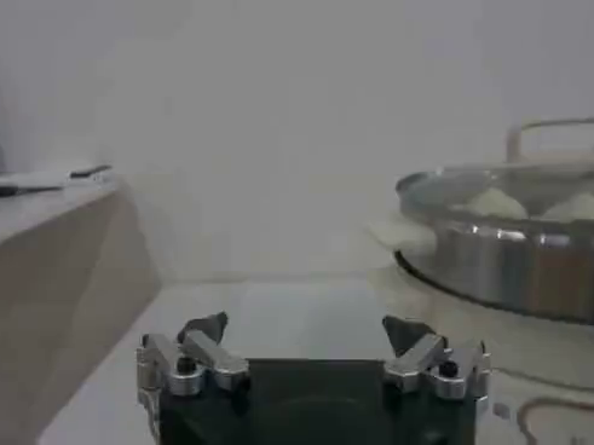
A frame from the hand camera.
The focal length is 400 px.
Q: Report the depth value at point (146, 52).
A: The depth is 661 millimeters.
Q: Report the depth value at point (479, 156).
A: The depth is 675 millimeters.
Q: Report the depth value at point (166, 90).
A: The depth is 676 millimeters.
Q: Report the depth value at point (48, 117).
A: The depth is 697 millimeters.
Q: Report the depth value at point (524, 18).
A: The depth is 603 millimeters.
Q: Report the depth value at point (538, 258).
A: The depth is 272 millimeters.
